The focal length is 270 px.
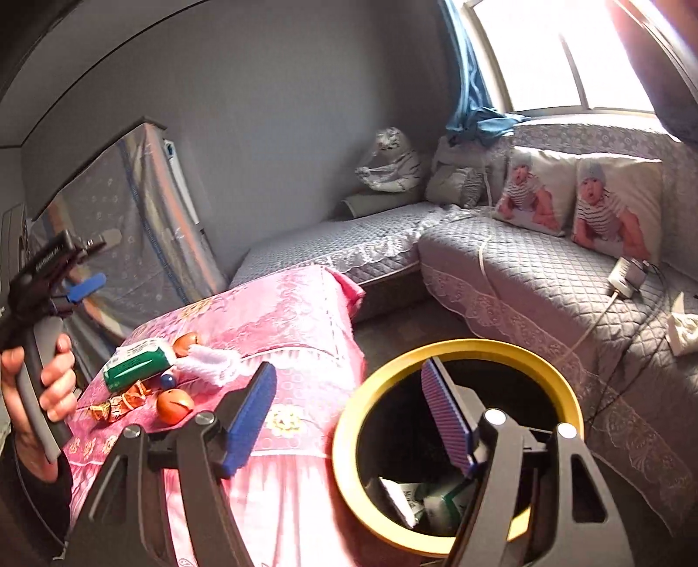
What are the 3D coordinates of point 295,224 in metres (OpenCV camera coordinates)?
(-0.426, -0.570, 2.040)

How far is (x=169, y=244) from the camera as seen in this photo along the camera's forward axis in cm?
136.7

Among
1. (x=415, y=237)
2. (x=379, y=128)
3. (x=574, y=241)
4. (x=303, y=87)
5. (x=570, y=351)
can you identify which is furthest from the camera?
(x=379, y=128)

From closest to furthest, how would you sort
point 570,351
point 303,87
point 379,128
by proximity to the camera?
point 570,351 → point 303,87 → point 379,128

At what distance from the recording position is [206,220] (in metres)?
1.839

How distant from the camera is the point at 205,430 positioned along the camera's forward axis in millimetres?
68

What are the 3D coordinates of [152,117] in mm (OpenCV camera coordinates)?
(-1596, -1454, 1348)

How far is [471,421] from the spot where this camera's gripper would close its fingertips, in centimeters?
6.8

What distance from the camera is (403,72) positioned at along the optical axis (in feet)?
5.489

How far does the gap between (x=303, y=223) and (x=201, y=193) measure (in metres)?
0.874

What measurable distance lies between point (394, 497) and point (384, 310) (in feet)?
3.627

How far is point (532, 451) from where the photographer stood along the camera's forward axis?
0.060 m

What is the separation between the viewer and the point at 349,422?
28.5 centimetres

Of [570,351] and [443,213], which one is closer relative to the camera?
[570,351]

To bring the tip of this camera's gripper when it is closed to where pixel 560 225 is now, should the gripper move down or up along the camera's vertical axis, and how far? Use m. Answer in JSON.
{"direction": "up", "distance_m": 0.311}

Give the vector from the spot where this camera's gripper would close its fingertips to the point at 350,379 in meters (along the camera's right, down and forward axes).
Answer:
(0.001, 0.100, 0.299)

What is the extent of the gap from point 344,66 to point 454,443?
2.441m

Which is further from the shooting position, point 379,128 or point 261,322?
point 379,128

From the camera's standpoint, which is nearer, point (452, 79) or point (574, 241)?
point (574, 241)

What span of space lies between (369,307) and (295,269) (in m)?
0.655

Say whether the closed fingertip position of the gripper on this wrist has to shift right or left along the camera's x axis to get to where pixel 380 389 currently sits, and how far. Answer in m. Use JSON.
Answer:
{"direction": "right", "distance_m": 0.038}

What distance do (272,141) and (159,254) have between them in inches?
45.63

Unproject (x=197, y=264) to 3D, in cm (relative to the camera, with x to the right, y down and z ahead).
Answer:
(-94.8, -20.3, 147.9)

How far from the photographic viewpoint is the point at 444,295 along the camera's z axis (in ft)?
3.496

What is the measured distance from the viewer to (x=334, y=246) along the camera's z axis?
129.8cm

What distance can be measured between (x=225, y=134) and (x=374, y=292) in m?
1.650

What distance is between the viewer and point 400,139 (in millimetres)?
1665
